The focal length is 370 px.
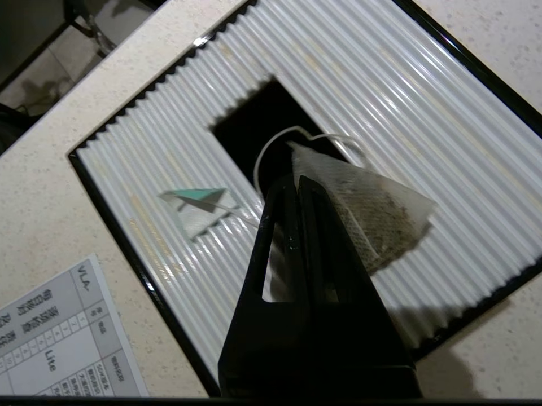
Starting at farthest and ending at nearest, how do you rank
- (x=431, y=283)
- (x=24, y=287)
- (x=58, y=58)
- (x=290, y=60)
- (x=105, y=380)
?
(x=58, y=58), (x=24, y=287), (x=105, y=380), (x=290, y=60), (x=431, y=283)

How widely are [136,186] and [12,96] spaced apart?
1.727 m

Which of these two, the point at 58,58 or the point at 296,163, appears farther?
the point at 58,58

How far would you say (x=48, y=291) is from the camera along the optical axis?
301mm

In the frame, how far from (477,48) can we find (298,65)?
204 mm

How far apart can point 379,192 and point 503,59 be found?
21.7 cm

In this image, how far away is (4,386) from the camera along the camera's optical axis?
0.290 metres

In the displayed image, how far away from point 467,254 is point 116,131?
0.129 metres

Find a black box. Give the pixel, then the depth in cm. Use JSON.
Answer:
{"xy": [264, 120], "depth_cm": 13.0}

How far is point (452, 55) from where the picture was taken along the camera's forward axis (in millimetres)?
121

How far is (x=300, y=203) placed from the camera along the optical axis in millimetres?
112

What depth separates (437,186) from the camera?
0.374ft

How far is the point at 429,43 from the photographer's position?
0.402 feet

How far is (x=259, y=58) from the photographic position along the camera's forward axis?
0.134 meters

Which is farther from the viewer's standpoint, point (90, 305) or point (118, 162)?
point (90, 305)

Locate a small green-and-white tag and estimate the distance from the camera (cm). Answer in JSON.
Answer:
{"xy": [198, 204], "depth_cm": 12.7}

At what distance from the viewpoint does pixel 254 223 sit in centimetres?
12.3

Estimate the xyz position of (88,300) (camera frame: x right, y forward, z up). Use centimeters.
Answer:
(-14.8, 29.3, -7.9)

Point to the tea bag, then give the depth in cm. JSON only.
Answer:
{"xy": [377, 214], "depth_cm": 11.6}

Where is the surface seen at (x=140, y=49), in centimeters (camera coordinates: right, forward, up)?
(-11.8, 33.0, 13.8)
